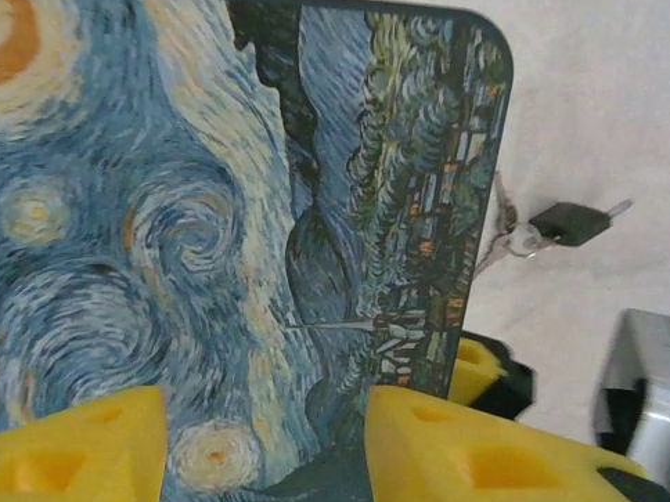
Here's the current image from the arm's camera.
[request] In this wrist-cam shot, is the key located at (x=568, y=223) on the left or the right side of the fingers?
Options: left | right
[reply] right
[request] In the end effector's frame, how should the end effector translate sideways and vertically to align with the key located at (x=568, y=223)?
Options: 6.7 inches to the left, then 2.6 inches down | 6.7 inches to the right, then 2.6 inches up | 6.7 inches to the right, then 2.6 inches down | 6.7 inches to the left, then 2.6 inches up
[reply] 6.7 inches to the right, then 2.6 inches down
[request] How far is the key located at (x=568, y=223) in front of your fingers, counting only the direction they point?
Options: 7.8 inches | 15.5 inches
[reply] 7.8 inches
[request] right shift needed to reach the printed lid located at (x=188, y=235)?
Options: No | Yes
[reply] No
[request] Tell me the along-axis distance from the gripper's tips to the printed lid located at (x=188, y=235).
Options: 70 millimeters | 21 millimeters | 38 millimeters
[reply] 38 millimeters
